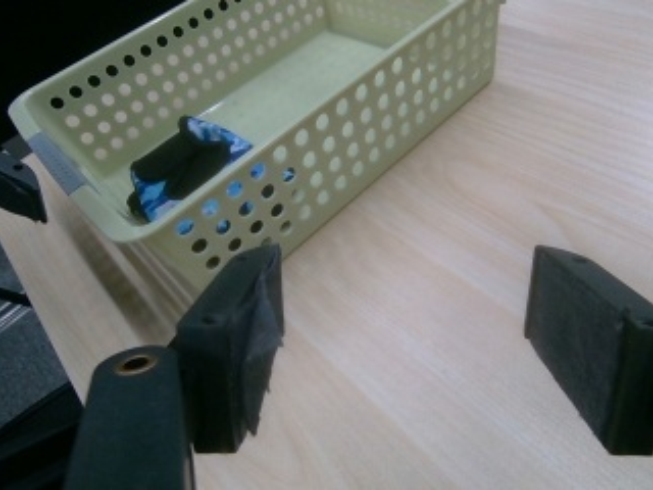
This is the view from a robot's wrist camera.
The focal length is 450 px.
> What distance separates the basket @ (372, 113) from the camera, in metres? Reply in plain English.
The basket @ (372, 113) appears at a camera distance of 0.261 metres.
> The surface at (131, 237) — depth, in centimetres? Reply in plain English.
From the viewpoint of this photo, the surface at (131, 237) is 20.2 centimetres away.
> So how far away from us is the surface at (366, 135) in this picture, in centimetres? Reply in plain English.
In camera coordinates, the surface at (366, 135) has a depth of 27.2 centimetres.
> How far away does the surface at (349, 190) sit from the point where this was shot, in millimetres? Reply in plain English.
The surface at (349, 190) appears at a camera distance of 286 millimetres.
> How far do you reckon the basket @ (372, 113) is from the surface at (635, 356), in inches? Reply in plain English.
The vector from the basket @ (372, 113) to the surface at (635, 356) has a length of 8.6 inches.
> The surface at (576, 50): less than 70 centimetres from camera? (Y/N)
Y
